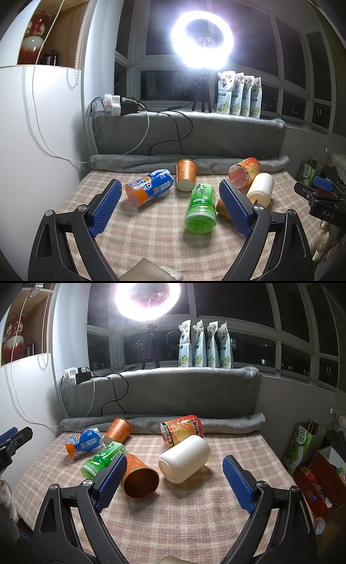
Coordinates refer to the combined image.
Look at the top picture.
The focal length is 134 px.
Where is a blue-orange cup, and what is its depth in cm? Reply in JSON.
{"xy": [149, 190], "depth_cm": 30.5}
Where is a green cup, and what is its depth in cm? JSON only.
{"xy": [201, 207], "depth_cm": 23.5}
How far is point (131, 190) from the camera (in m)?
0.29
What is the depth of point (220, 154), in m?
0.49
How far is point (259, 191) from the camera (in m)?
0.26
